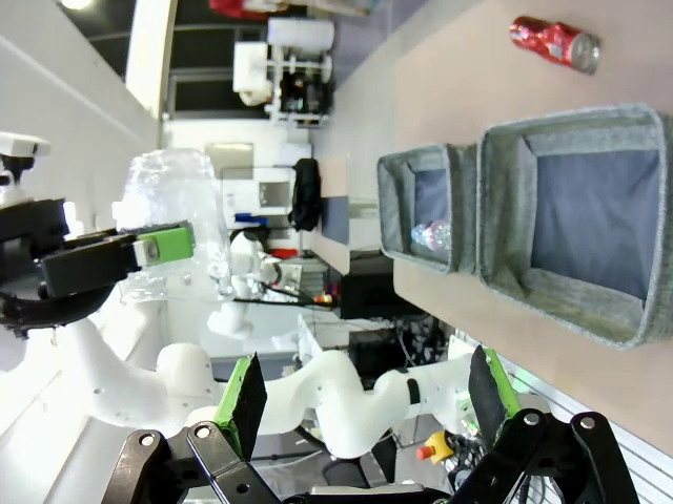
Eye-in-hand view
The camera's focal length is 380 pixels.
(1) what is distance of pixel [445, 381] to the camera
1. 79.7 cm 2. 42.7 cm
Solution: 1
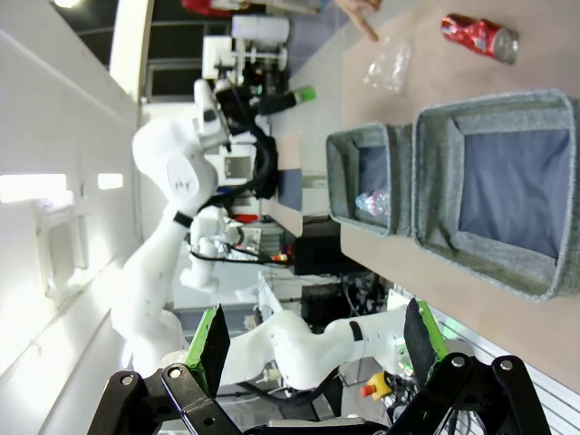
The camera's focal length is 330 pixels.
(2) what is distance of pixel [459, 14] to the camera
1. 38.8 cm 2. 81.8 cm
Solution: 1
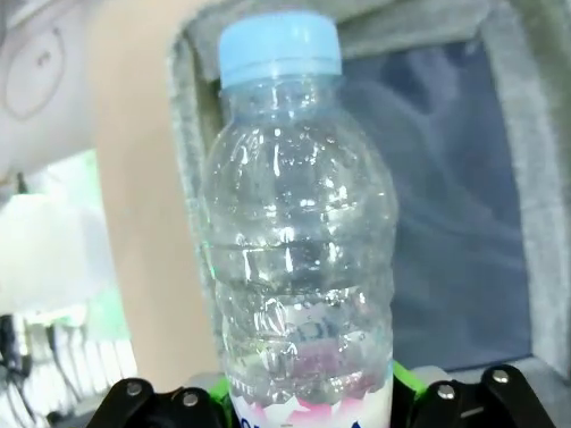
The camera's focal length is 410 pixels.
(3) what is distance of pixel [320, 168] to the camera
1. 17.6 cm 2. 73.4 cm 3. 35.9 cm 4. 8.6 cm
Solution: 4
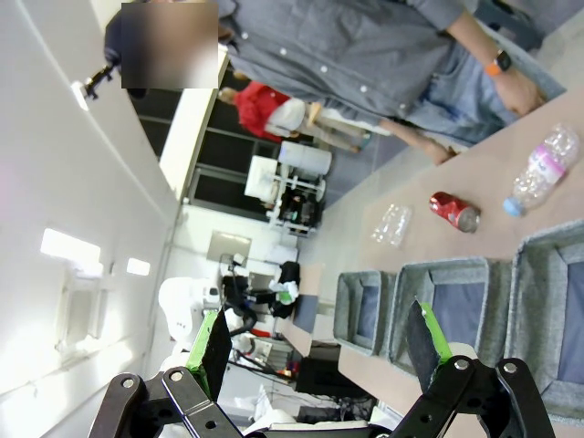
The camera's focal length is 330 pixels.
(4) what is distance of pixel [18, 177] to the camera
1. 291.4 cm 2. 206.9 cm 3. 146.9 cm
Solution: 3
